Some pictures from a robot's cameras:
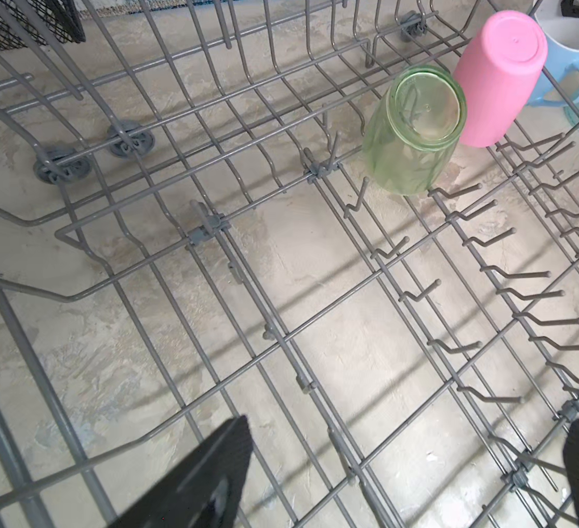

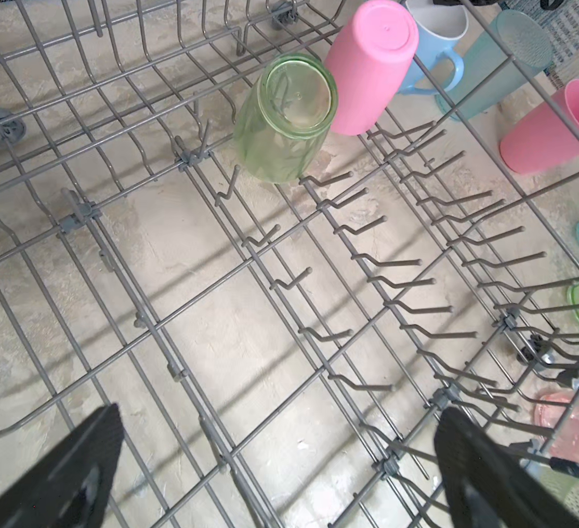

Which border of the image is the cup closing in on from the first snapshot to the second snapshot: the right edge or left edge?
left edge
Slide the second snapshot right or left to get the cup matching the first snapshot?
right
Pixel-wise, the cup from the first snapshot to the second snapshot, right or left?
left
